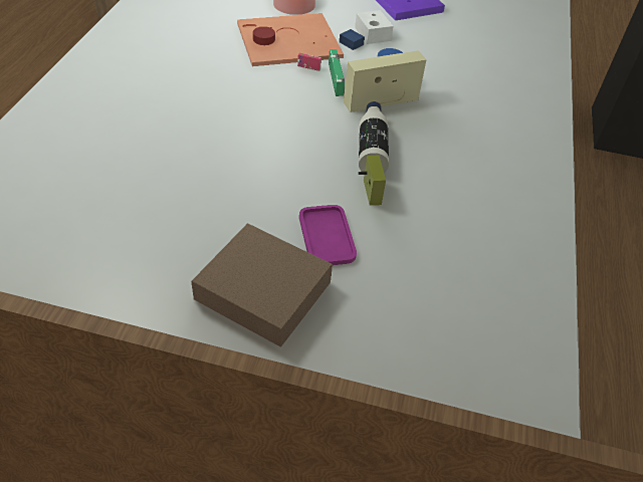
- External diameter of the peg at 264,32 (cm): 5.1 cm
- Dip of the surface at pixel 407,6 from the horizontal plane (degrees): 2 degrees
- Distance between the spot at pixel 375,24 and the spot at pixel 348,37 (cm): 8.5 cm
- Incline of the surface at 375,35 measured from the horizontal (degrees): 90 degrees
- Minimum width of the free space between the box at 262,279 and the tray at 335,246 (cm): 1.6 cm
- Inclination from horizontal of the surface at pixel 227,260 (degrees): 0 degrees
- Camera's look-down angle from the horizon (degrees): 47 degrees
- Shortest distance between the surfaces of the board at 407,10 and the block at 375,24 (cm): 4.9 cm
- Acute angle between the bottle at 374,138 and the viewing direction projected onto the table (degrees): 0 degrees
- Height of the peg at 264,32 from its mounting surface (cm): 1.8 cm
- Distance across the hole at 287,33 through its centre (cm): 5.4 cm
